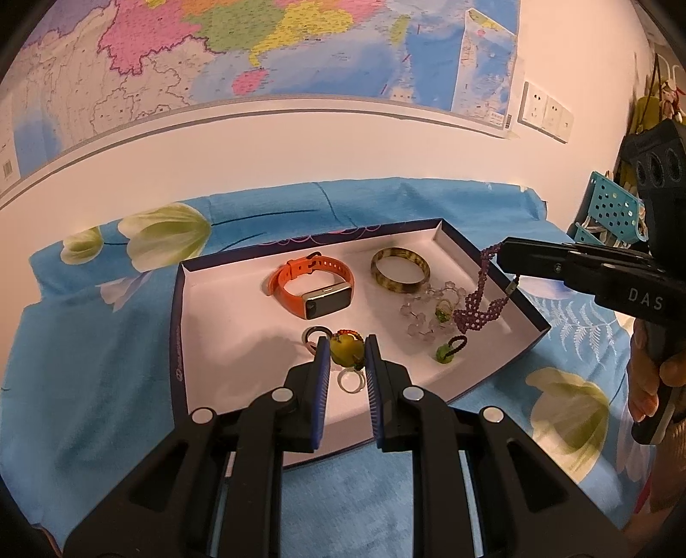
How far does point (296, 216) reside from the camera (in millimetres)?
310

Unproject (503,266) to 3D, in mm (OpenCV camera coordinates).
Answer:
(95, -6, 139)

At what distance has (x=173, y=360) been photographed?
142 millimetres

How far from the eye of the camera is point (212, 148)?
245 mm

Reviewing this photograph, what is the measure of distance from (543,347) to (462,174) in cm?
31.0

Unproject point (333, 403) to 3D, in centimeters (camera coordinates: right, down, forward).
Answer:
(-0.8, 8.5, 16.3)

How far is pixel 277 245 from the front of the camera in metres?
0.24

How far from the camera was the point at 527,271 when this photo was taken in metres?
0.13

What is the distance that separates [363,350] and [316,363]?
32 millimetres

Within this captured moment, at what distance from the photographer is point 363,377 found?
0.587 feet

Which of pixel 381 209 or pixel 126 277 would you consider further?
pixel 381 209

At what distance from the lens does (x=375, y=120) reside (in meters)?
0.29

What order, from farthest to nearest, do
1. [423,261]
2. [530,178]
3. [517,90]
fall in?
1. [530,178]
2. [517,90]
3. [423,261]

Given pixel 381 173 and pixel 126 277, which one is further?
pixel 381 173

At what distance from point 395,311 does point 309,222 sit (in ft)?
0.52

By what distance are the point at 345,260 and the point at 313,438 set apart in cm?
21.3

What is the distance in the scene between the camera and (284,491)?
115 mm

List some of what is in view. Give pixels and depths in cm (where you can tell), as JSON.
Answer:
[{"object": "woven beaded necklace", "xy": [479, 301]}, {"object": "yellow-green bead charm", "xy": [346, 349], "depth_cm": 12.3}]
